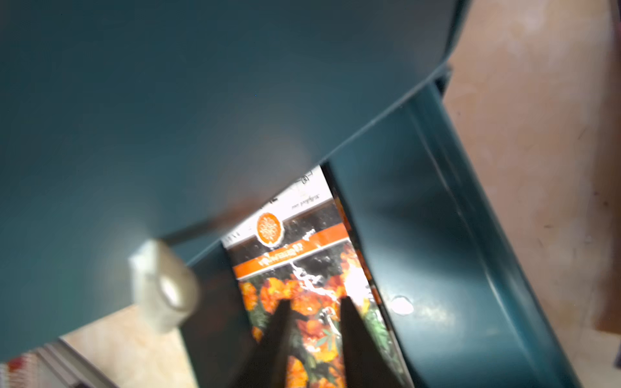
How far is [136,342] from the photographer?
0.966 ft

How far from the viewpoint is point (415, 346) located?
14.2cm

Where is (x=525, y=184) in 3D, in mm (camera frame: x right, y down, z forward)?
(114, -4, 114)

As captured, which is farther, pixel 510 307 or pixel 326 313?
pixel 326 313

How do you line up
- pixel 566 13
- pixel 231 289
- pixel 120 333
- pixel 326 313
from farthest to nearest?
pixel 120 333
pixel 231 289
pixel 326 313
pixel 566 13

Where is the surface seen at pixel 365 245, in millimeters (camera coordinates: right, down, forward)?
(39, 34, 153)

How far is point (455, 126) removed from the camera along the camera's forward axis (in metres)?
0.126

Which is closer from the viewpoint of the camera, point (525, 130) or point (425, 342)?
point (525, 130)

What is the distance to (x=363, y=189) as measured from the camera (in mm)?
151

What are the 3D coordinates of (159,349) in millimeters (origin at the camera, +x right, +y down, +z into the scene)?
(-186, 178, 271)

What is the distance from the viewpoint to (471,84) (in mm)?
122

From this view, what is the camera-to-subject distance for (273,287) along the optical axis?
186 millimetres

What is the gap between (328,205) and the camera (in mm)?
162

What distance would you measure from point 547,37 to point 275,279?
0.219 metres

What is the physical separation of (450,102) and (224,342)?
0.738ft

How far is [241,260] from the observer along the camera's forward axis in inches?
7.84

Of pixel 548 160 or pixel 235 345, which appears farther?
pixel 235 345

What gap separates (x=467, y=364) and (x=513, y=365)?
0.87 inches

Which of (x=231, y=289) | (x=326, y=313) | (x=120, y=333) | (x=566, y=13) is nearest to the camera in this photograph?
(x=566, y=13)

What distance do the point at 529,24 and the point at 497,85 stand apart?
29 mm

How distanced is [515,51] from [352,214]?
0.122m

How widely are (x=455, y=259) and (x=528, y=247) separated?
34 millimetres

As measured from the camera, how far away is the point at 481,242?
123mm
